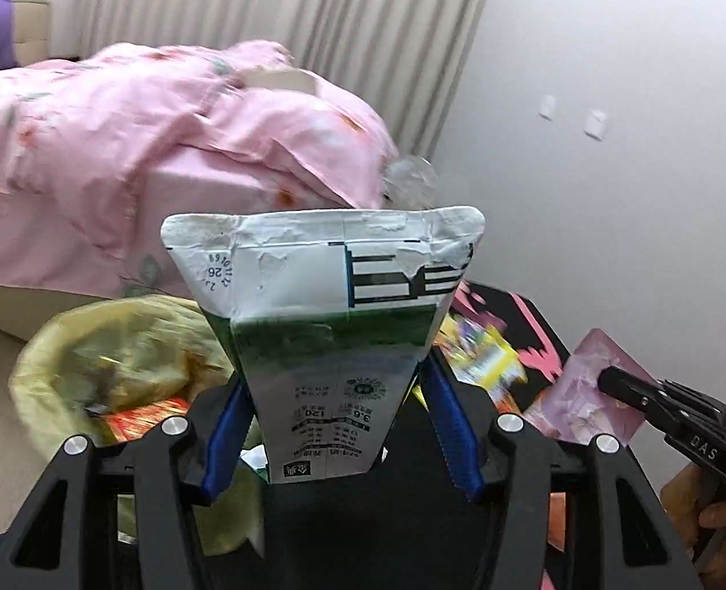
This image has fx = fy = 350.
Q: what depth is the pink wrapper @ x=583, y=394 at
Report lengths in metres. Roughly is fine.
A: 0.19 metres
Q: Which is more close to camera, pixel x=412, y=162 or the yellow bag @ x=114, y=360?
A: The yellow bag @ x=114, y=360
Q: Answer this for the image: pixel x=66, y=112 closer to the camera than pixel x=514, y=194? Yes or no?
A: Yes
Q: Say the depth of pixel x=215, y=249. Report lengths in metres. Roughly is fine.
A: 0.08 metres
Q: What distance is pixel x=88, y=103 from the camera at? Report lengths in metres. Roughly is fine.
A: 0.34 metres
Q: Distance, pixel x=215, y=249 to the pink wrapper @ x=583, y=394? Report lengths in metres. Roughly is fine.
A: 0.23 metres
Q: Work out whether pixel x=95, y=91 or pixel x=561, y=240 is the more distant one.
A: Pixel x=561, y=240
